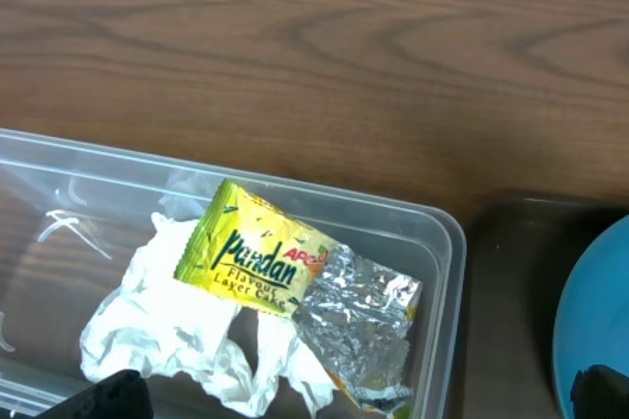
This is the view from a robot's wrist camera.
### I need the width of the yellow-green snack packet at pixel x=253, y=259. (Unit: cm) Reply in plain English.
The width of the yellow-green snack packet at pixel x=253, y=259 is 6.4 cm.

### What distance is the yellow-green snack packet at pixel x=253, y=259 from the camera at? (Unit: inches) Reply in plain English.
The camera is separated from the yellow-green snack packet at pixel x=253, y=259 by 9.5 in.

